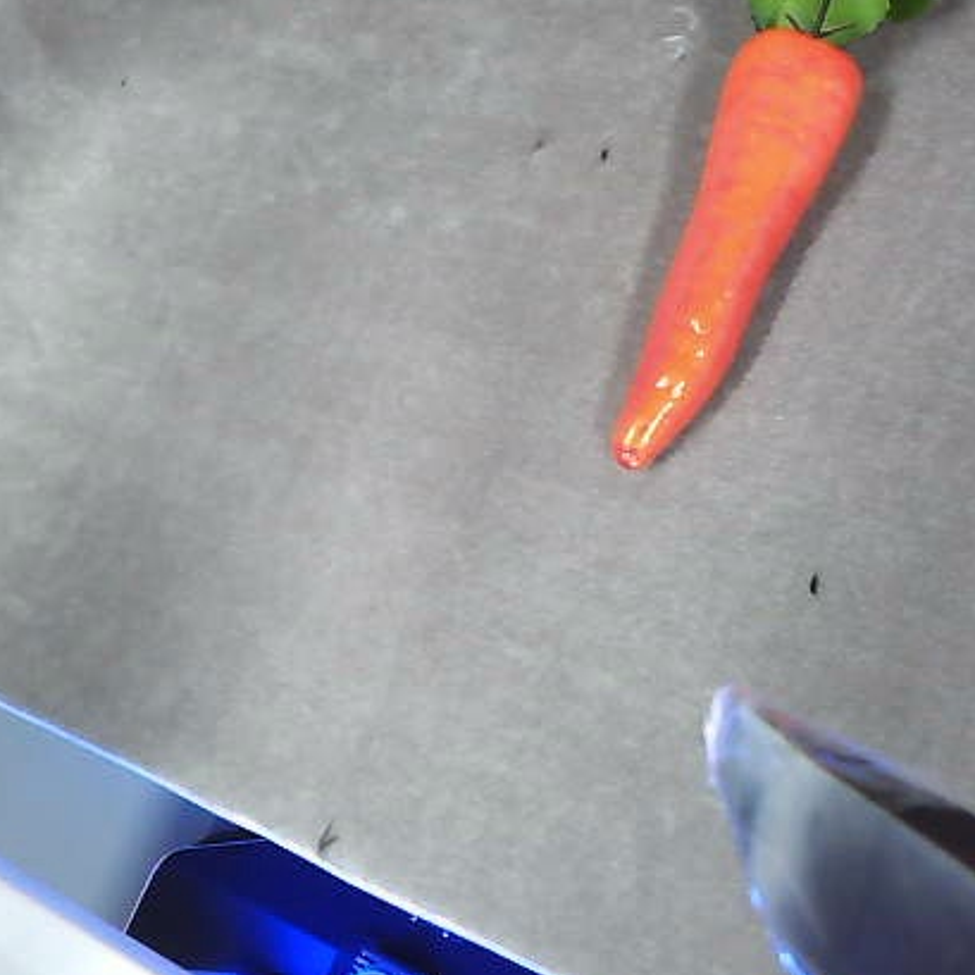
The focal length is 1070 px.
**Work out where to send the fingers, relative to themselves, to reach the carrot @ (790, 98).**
130 mm right, 71 mm up, 225 mm forward

